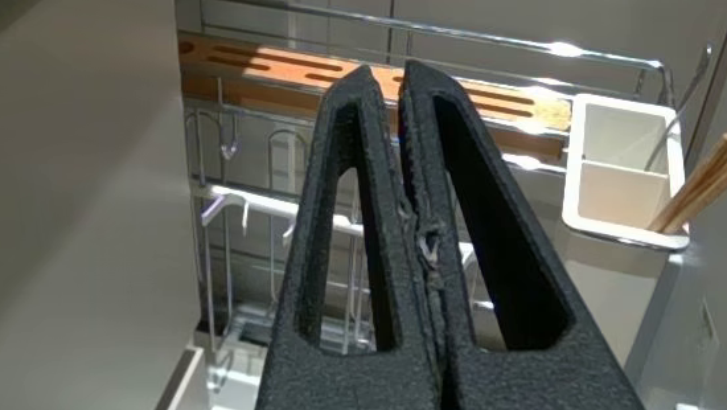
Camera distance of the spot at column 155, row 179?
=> About 50.2 cm from the camera.
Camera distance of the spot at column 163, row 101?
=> About 48.8 cm from the camera.
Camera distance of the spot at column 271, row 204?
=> About 70.4 cm from the camera.
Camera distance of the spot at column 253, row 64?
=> About 70.0 cm from the camera.
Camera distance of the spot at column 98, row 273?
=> About 44.9 cm from the camera.
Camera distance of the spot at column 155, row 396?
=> About 56.9 cm from the camera.
